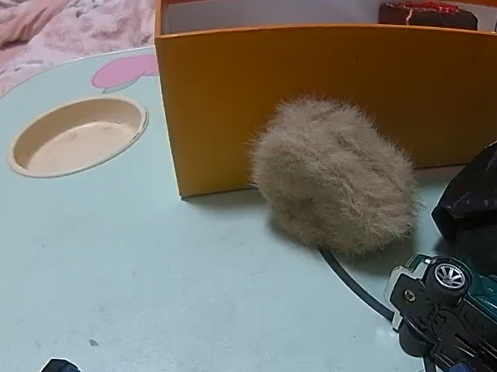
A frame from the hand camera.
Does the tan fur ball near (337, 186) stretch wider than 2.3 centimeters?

yes

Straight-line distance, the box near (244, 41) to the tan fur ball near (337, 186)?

roughly 5.4 centimeters

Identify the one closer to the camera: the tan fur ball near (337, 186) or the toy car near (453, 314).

the toy car

